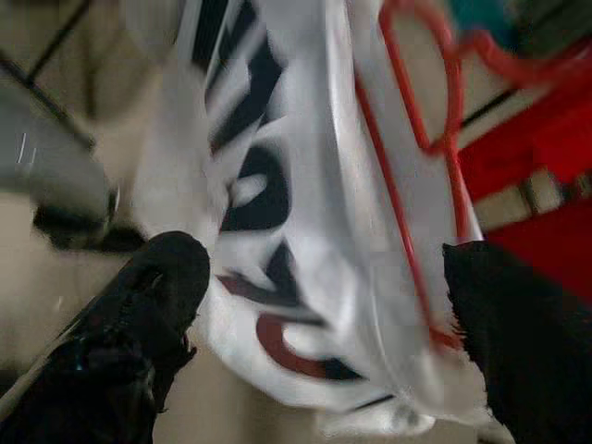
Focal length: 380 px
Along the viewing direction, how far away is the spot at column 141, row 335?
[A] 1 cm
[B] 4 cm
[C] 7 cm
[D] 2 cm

C

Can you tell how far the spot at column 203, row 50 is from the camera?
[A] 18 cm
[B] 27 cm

B

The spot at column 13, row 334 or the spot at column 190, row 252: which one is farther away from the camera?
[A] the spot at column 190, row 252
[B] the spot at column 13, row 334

B

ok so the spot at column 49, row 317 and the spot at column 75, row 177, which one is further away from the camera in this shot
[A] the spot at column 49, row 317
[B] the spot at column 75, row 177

A

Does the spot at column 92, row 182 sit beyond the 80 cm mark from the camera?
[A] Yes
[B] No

B

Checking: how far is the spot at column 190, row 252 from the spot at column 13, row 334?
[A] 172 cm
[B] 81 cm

B

